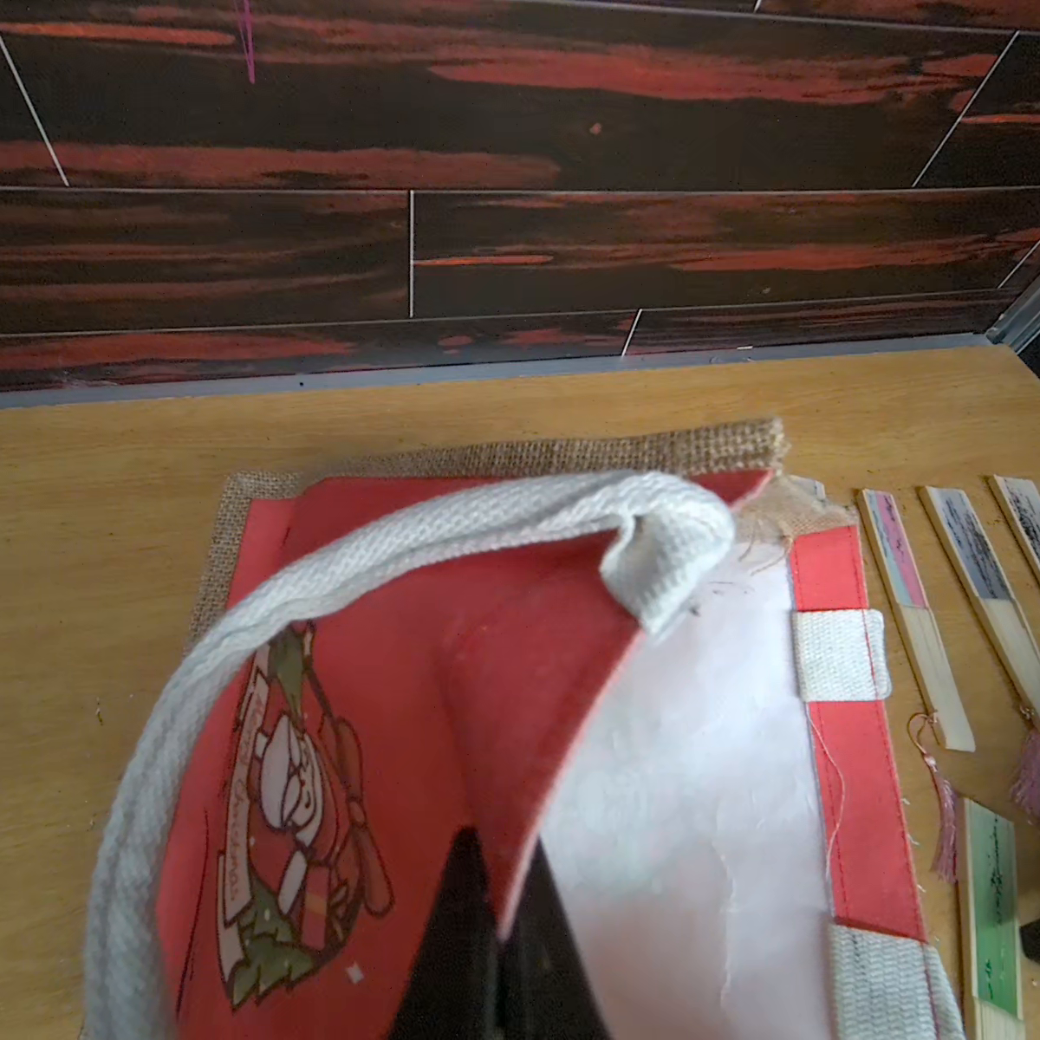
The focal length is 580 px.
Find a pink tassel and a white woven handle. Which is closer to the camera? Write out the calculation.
Pink tassel: pixel (1030, 792), depth ≈ 40.0 cm
White woven handle: pixel (636, 503), depth ≈ 9.3 cm
Depths: 9.3 < 40.0
Closer to the camera: white woven handle
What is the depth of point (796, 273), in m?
0.562
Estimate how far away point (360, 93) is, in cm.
36.7
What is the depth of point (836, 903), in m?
0.211
